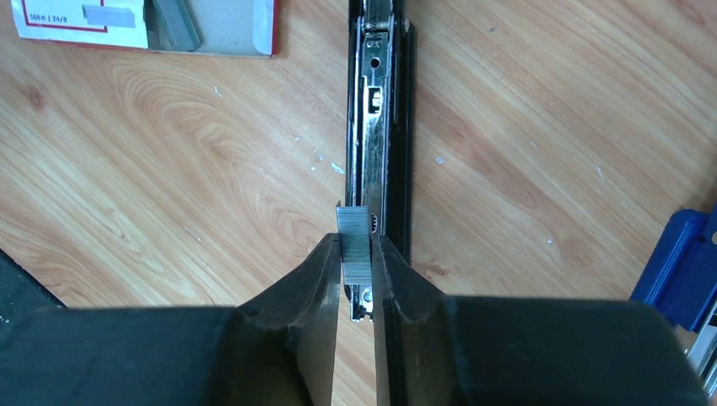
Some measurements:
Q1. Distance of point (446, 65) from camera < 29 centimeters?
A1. yes

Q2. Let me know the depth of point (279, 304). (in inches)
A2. 3.1 inches

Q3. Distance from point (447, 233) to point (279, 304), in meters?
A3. 0.131 meters

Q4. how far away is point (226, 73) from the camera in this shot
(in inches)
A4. 7.8 inches

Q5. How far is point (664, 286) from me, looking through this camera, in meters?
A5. 0.168 meters

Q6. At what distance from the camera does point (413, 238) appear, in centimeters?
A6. 19.7 centimeters

